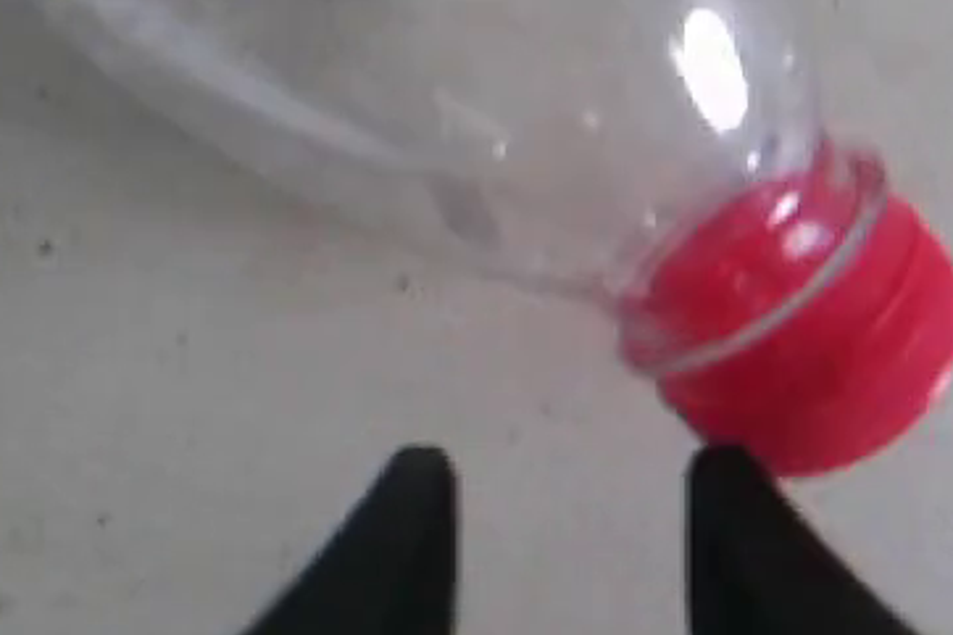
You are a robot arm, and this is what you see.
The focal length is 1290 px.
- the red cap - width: 30mm
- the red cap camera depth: 118mm
